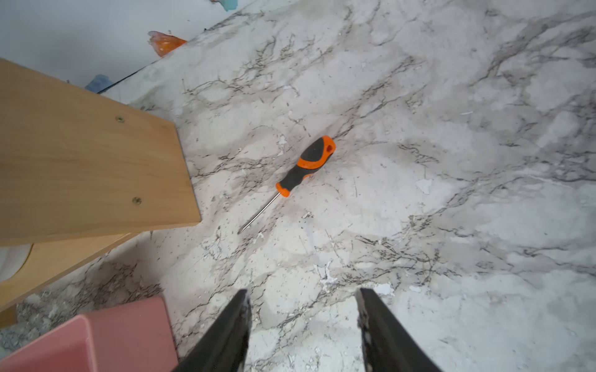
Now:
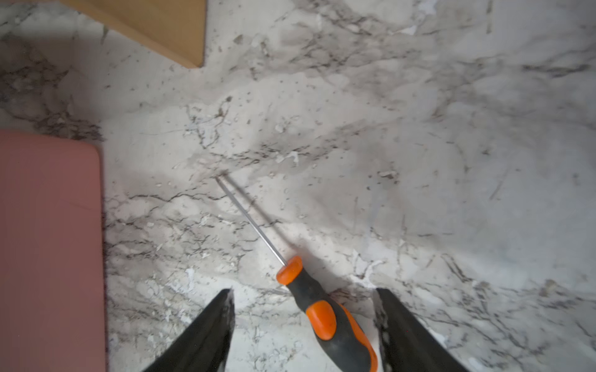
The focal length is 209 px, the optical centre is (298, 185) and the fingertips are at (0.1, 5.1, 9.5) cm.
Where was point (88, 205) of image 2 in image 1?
[164, 334]
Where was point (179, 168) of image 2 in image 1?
[207, 279]
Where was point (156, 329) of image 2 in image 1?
out of view
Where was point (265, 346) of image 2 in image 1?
[300, 366]
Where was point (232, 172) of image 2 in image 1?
[234, 263]
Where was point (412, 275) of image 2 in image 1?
[348, 258]
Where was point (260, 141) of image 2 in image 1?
[241, 238]
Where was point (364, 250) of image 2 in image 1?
[318, 261]
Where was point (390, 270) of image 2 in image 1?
[337, 263]
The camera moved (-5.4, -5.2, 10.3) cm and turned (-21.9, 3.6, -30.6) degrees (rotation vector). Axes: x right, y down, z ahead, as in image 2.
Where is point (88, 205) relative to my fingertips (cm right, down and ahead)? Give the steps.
Match in image 1: (164, 334)
Lens distortion: small, but non-square pixels can throw off triangulation
Depth ≈ 15.5 cm
Right of the camera = (x - centre x) * depth / focal length = (88 - 298) * 15.5 / 209 = -15.6 cm
Down from the camera = (y - centre y) * depth / focal length = (205 - 185) * 15.5 / 209 = 1.5 cm
From the fingertips = (right, down, depth) - fingertips = (-15.6, 1.5, 15.5) - (0.1, 5.1, 9.5) = (-15.7, -3.6, 6.0) cm
Between the fingers? no
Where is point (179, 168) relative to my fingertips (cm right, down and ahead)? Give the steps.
Match in image 1: (207, 279)
Lens distortion: small, but non-square pixels can throw off triangulation
Depth ≈ 15.0 cm
Right of the camera = (x - centre x) * depth / focal length = (179 - 298) * 15.0 / 209 = -8.5 cm
Down from the camera = (y - centre y) * depth / focal length = (168 - 185) * 15.0 / 209 = -1.2 cm
From the fingertips = (right, down, depth) - fingertips = (-8.5, -1.2, 15.0) - (0.1, 5.1, 9.5) = (-8.6, -6.3, 5.5) cm
Between the fingers? no
